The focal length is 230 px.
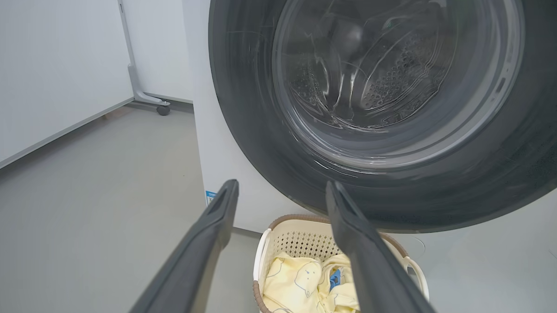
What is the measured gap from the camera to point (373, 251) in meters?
0.070

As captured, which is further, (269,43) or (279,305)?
(279,305)

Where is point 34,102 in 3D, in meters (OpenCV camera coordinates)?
(-0.769, -0.169, 0.688)

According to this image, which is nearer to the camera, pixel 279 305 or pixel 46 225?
pixel 279 305

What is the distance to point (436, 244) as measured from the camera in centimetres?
48.0

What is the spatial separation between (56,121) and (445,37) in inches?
43.47

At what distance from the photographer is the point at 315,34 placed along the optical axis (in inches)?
13.91

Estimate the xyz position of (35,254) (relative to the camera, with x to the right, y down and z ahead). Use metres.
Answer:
(-0.565, 0.230, 0.509)

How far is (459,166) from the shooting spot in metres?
0.337

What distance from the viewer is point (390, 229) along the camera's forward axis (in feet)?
1.246

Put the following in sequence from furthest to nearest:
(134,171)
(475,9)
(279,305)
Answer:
(134,171)
(279,305)
(475,9)

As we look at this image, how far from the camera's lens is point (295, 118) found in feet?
1.335

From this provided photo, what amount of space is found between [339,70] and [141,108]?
1153mm

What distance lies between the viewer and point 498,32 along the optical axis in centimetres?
26.5

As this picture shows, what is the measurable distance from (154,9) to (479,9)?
3.493 ft

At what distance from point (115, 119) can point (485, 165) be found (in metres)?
1.332

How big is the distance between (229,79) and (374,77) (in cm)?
23.9

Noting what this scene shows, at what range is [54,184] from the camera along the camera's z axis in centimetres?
69.6

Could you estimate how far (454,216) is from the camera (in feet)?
1.140

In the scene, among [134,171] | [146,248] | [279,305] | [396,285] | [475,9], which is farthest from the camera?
[134,171]

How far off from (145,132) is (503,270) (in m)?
1.319

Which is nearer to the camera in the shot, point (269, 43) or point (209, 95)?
point (269, 43)

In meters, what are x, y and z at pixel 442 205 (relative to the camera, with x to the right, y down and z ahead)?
(0.263, 0.079, 0.358)
